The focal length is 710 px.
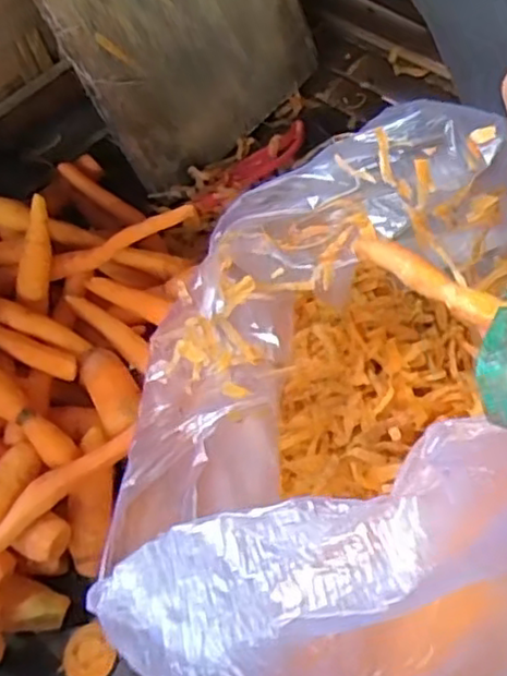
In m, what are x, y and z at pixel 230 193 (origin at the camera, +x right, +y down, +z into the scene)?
(-0.013, -0.088, 0.423)

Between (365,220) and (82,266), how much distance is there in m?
0.17

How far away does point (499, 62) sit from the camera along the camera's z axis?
0.37 m

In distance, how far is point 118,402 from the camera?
1.105ft

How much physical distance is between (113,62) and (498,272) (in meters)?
0.23

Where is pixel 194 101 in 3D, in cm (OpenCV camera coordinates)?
(-3.5, -14.3, 41.5)

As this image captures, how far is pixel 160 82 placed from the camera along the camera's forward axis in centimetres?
39.5

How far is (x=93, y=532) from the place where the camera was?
13.27 inches

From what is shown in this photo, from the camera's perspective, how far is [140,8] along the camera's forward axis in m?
0.37

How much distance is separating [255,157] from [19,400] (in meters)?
0.20

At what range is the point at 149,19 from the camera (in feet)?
1.23

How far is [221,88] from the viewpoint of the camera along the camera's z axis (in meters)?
0.42

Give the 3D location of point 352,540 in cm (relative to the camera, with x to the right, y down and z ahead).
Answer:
(2.1, 4.0, 15.3)

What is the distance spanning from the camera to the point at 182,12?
0.39 metres

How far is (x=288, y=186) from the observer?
27.1 centimetres

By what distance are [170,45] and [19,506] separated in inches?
9.72
